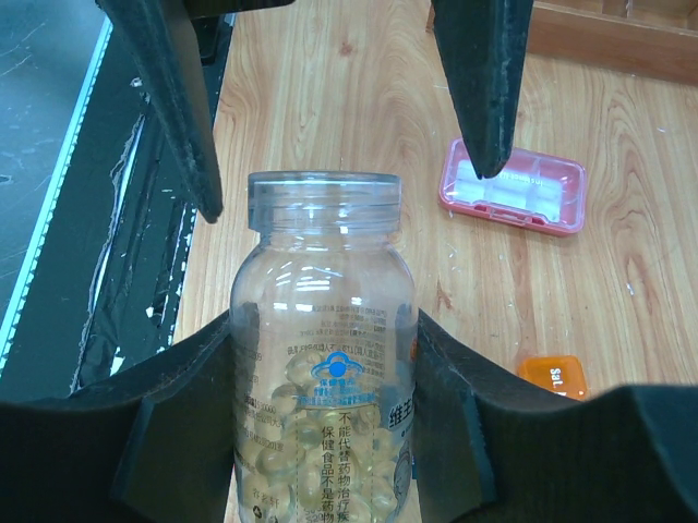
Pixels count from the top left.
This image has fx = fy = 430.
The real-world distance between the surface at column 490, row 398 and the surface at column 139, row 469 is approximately 2.2 inches.
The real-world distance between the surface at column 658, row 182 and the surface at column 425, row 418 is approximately 15.0 inches.
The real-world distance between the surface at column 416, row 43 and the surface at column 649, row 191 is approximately 10.0 inches.
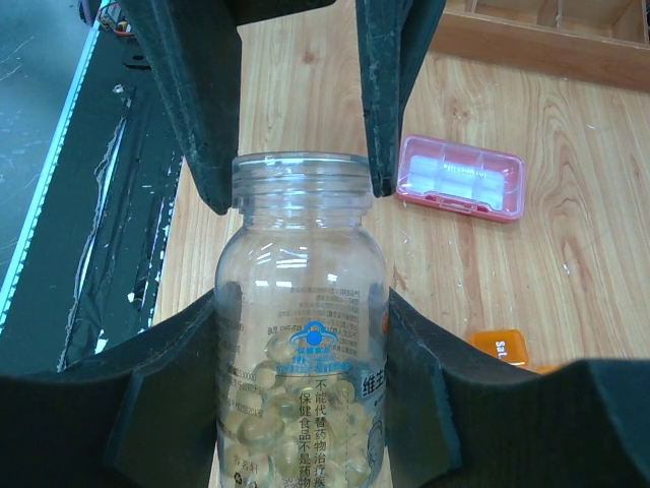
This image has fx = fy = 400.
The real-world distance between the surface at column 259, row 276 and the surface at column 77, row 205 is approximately 13.0 inches.
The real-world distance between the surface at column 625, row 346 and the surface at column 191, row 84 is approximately 14.9 inches.
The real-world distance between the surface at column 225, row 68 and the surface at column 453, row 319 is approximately 10.7 inches.
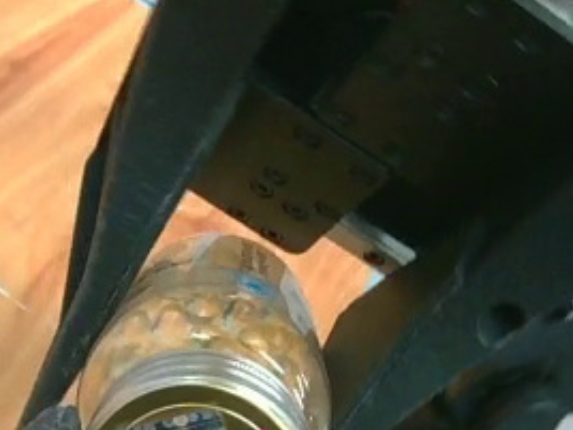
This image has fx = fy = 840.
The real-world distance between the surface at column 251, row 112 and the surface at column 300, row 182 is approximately 0.9 inches.
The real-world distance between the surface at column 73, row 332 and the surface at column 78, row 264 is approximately 1.0 inches.
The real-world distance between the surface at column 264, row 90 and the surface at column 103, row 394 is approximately 3.0 inches.
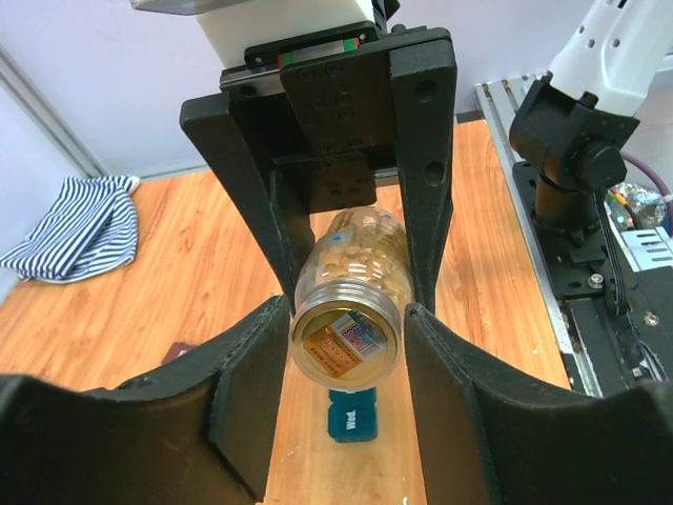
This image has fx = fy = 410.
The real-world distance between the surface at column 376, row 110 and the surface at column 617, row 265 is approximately 12.5 inches.
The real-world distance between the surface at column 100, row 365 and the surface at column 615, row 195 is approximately 23.8 inches.
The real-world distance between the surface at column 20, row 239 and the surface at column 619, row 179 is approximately 32.1 inches.
